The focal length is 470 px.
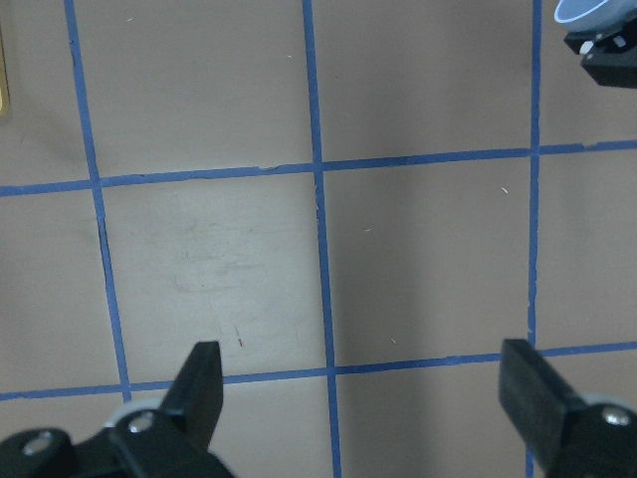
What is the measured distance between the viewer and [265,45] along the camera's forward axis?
0.47 meters

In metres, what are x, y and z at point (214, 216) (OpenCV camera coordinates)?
(-0.121, -0.022, 0.504)

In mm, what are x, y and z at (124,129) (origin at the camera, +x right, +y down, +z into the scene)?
(-209, -111, 484)

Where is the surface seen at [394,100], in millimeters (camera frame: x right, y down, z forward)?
(71, -144, 490)

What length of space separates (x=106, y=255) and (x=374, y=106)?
33.0 centimetres

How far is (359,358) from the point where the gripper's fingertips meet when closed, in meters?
0.40

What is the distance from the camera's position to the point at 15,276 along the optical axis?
0.51 m

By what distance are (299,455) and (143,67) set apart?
469 mm

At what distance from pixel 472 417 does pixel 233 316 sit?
12.21 inches

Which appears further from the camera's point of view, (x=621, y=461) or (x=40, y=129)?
(x=40, y=129)

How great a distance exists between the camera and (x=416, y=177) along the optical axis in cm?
50.6

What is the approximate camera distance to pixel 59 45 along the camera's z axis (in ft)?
1.53

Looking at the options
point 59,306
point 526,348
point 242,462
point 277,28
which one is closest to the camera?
point 526,348

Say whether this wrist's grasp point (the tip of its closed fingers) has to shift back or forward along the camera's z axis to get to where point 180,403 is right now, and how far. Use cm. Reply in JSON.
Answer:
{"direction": "back", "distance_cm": 4.9}

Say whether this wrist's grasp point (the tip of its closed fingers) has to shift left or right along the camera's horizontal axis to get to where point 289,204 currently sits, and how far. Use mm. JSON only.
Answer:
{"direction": "left", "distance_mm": 52}

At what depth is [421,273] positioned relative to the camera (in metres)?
0.53

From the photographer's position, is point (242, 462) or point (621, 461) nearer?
point (621, 461)

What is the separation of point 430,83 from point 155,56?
0.28 meters

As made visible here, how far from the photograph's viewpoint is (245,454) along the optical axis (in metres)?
0.56

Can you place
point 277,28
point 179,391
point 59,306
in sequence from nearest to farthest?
point 179,391 → point 277,28 → point 59,306

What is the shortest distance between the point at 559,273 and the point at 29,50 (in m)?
0.61

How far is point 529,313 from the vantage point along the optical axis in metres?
0.54

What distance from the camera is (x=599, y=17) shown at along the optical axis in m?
0.32

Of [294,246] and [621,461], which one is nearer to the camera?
[621,461]

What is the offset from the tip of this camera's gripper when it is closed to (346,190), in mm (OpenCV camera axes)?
(10, -89, 345)

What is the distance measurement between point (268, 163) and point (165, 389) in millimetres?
285

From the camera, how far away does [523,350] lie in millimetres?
133
